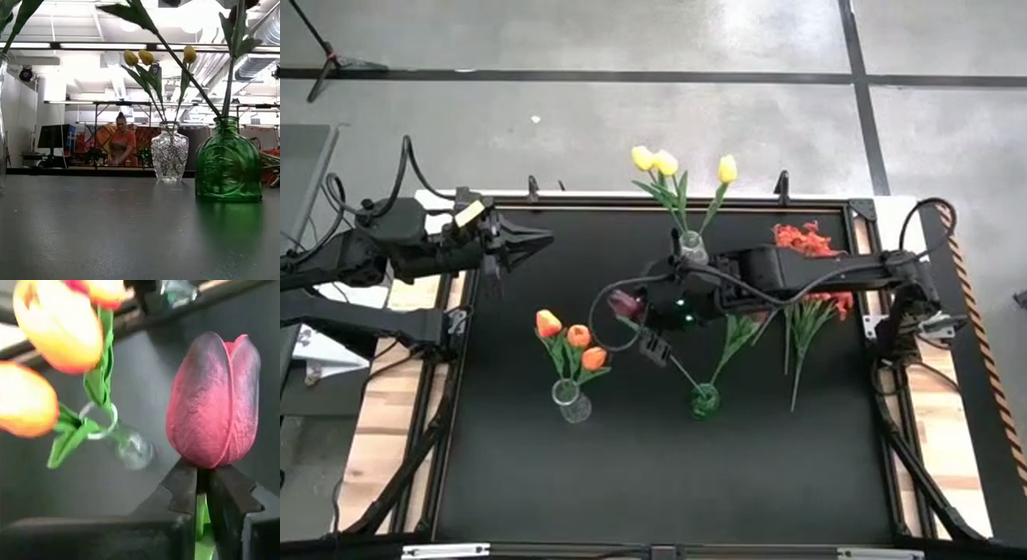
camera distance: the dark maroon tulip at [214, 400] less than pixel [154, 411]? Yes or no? yes
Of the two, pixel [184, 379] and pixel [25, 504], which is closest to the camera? pixel [184, 379]
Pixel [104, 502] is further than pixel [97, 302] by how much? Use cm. 26.9 centimeters
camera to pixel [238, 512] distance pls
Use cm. 5.9 centimeters
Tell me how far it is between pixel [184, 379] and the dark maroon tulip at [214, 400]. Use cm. 1.5 centimeters
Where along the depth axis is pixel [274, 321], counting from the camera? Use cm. 43.1 centimeters
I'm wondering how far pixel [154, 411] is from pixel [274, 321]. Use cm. 27.9 centimeters
